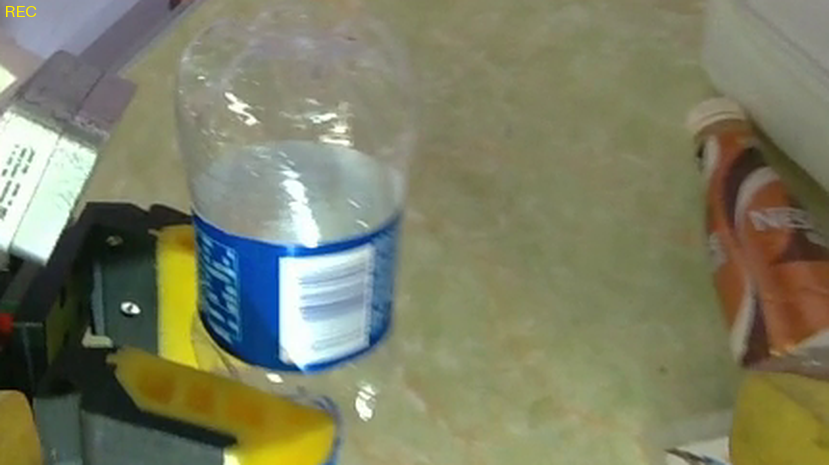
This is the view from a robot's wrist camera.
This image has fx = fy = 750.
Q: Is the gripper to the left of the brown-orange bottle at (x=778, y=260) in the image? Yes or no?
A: Yes
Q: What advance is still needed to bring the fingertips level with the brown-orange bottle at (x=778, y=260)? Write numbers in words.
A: Twenty-four centimetres
